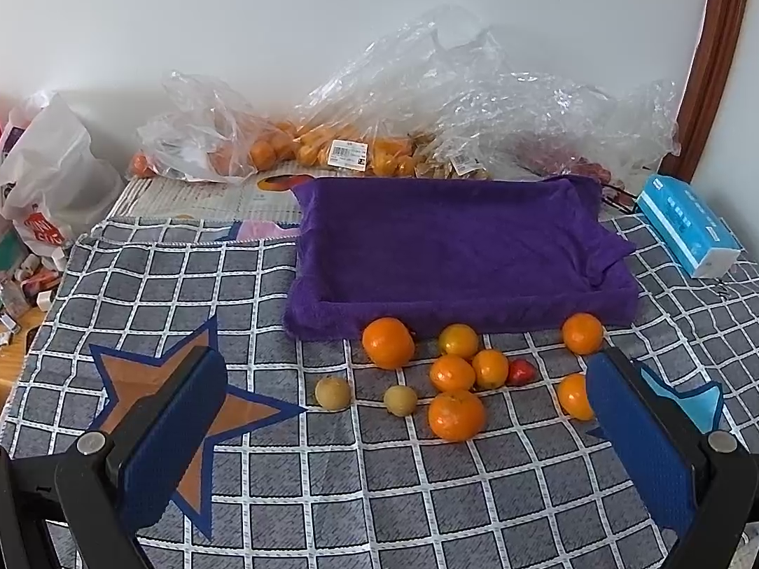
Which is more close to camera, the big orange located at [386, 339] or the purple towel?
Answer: big orange
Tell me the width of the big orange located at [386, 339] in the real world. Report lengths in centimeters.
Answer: 3.7
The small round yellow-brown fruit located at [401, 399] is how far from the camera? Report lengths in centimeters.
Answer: 30.5
